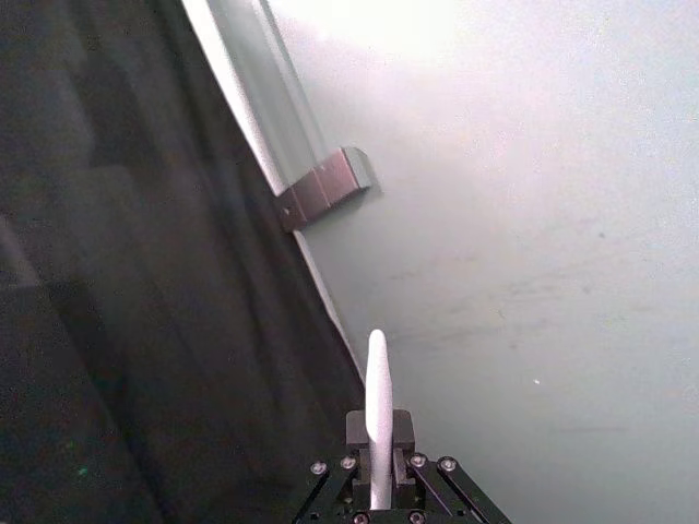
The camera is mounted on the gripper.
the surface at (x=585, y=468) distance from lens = 704 millimeters
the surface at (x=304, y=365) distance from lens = 977 millimeters
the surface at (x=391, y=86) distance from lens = 738 millimeters
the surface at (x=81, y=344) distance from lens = 795 millimeters
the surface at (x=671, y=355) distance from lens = 577 millimeters
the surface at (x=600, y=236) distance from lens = 592 millimeters
